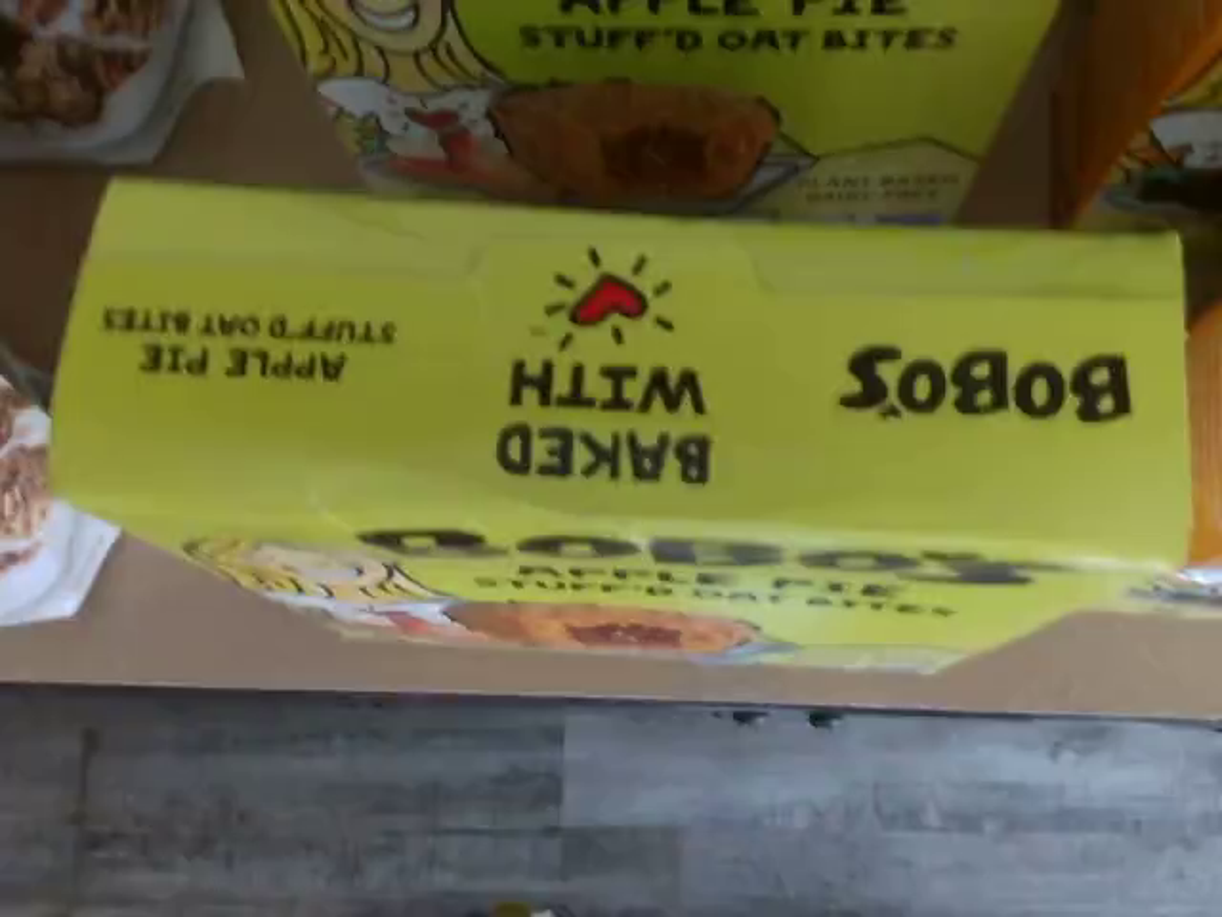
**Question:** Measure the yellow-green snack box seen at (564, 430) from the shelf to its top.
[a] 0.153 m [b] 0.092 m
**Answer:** a

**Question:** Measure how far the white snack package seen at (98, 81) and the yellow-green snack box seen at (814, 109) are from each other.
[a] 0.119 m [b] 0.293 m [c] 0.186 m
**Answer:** c

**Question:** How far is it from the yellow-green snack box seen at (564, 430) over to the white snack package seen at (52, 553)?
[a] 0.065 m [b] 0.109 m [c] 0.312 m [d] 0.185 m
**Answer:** d

